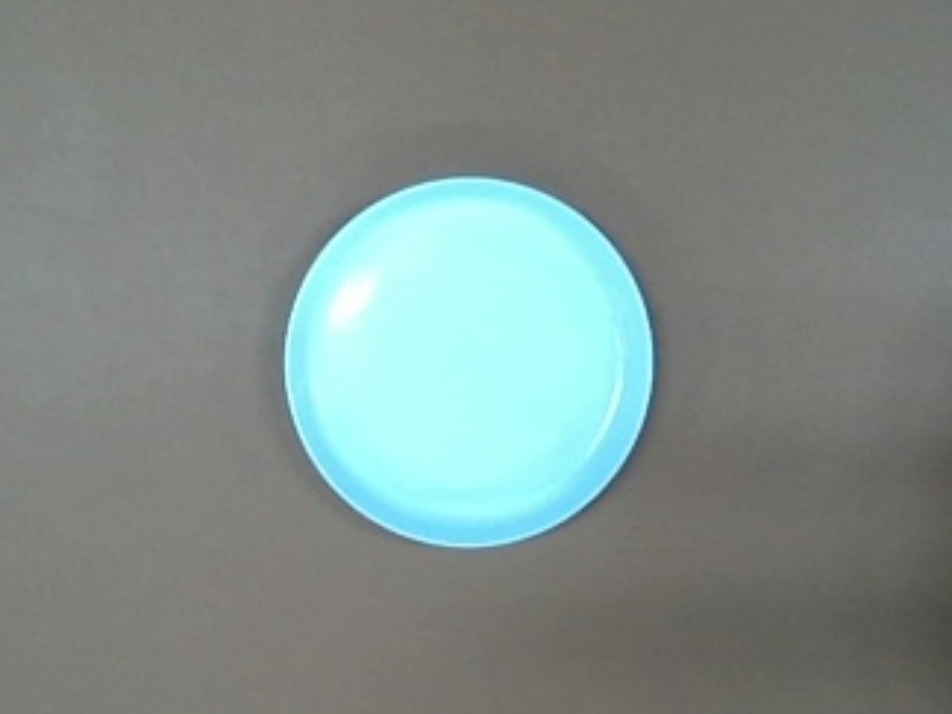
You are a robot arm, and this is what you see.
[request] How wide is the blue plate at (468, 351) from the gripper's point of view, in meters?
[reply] Roughly 0.185 meters.
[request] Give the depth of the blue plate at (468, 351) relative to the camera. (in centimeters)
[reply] It's 58.8 centimeters away.
